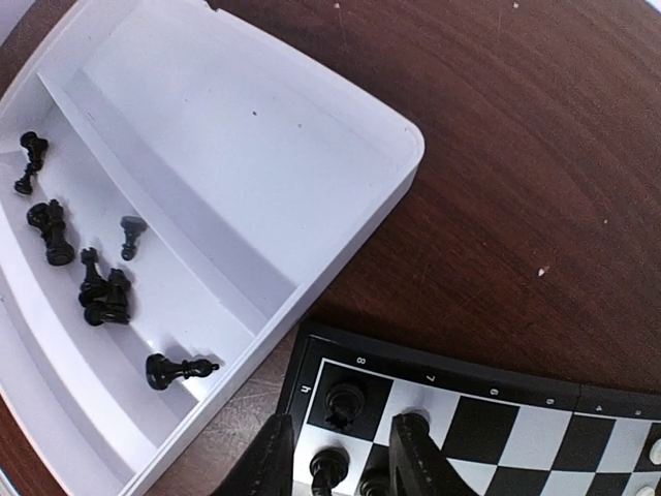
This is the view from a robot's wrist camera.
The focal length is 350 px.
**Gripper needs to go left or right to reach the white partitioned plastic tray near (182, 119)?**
left

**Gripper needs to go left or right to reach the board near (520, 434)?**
right

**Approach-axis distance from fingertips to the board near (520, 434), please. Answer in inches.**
1.0 in

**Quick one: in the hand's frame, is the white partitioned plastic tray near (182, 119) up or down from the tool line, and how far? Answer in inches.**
3.2 in up

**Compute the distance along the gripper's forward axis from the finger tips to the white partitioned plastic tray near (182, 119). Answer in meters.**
0.137 m

